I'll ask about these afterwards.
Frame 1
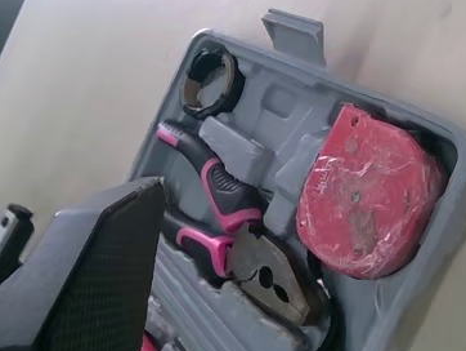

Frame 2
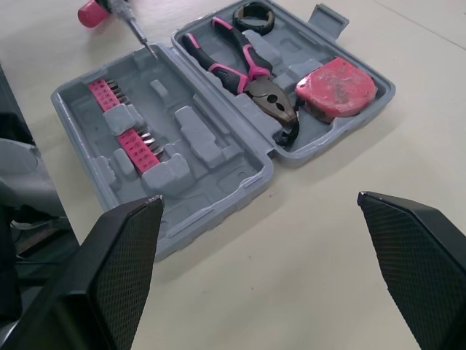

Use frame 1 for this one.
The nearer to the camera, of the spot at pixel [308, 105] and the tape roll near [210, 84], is the spot at pixel [308, 105].
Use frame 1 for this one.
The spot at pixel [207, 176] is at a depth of 25.7cm.
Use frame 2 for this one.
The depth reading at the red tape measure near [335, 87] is 24.0cm.
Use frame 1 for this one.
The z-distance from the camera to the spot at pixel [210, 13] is 34.7cm.
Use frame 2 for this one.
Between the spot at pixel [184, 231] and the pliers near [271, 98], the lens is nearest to the spot at pixel [184, 231].
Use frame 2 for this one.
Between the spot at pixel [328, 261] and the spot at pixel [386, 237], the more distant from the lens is the spot at pixel [328, 261].
